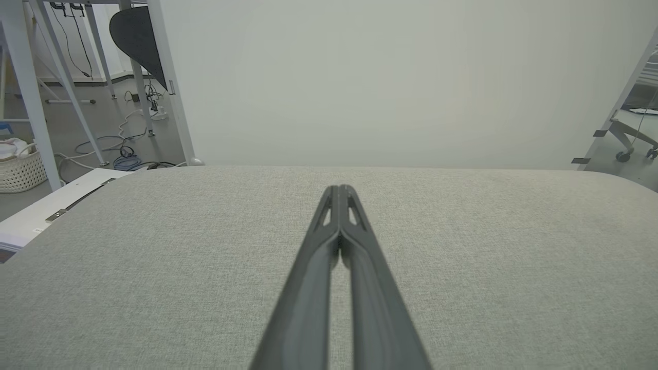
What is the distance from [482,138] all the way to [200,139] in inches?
30.58

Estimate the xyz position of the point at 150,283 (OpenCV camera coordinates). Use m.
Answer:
(-0.173, 0.106, 0.238)

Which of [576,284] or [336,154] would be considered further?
[336,154]

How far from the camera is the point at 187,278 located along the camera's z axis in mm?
244

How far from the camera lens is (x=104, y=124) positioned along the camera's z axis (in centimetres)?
156.4

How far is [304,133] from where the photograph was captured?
2.207ft

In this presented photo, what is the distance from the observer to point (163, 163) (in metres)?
1.080

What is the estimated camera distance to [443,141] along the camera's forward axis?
69.1 cm

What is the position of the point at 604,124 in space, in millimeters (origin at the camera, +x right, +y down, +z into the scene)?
(791, -146, 675)

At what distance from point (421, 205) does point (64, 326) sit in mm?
402

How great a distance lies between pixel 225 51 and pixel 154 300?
1.726ft

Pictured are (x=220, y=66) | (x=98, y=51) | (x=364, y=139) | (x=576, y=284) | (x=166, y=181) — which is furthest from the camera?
(x=98, y=51)

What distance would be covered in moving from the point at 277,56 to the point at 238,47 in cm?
8.7

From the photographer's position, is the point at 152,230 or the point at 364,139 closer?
the point at 152,230

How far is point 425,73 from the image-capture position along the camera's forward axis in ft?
1.953

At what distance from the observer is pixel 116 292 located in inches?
9.01

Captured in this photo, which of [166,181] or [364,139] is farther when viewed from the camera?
[364,139]

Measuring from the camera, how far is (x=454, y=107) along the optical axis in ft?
2.106

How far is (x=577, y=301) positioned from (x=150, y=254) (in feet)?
1.459

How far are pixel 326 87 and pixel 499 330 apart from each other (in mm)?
551

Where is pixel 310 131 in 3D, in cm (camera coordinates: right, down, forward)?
(-4.6, -11.7, 67.0)

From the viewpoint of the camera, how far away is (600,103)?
2.109ft

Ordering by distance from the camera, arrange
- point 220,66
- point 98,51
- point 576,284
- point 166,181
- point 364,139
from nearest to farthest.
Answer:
point 576,284
point 166,181
point 220,66
point 364,139
point 98,51
